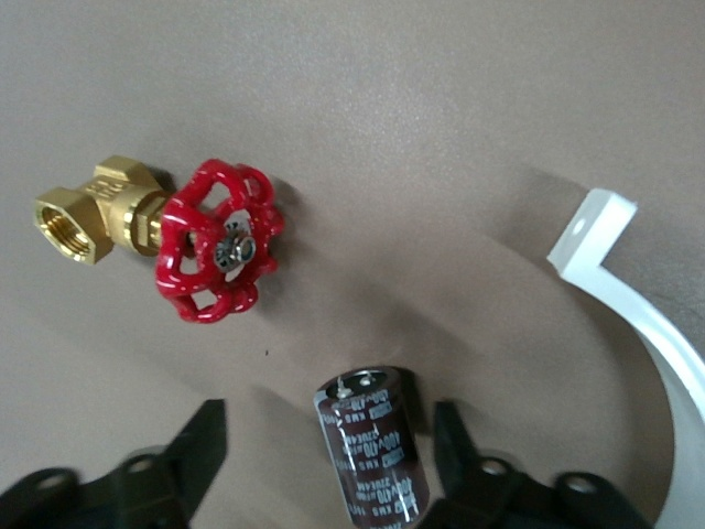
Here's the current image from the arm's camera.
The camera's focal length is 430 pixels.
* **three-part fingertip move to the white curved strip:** Right by 7.4 centimetres / up by 8.1 centimetres / back by 4.8 centimetres
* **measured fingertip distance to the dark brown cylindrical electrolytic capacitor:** 3.5 centimetres
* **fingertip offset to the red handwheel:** Left by 2.8 centimetres / up by 7.5 centimetres / back by 3.0 centimetres
